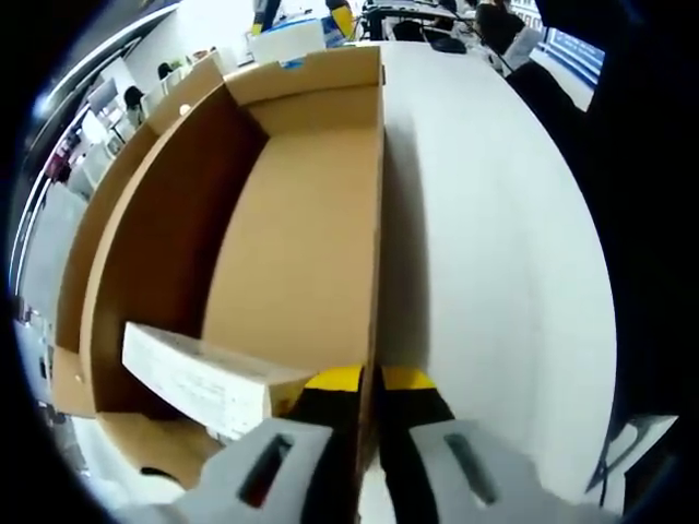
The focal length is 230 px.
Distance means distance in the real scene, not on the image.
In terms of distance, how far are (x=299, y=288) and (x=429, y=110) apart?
241 mm

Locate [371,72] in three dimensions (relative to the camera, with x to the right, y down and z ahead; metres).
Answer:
(0.008, -0.165, 0.145)

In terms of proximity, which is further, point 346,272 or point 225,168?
point 225,168

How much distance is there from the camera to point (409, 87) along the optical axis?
0.247 metres

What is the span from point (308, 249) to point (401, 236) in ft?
0.216

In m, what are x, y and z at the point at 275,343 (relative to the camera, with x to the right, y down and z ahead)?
(-0.057, 0.051, 0.139)

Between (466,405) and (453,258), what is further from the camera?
(453,258)

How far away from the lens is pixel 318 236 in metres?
0.164

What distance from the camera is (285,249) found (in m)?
0.163

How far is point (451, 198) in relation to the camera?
0.167 m

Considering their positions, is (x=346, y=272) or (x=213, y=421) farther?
(x=346, y=272)

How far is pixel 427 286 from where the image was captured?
143mm

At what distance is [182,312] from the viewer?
0.143 metres

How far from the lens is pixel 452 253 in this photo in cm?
14.9

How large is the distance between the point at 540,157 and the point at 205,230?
352 millimetres

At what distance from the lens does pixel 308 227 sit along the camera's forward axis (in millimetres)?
168

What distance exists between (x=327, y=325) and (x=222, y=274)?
0.325 ft

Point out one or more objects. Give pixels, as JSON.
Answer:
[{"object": "carton", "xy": [202, 377]}]
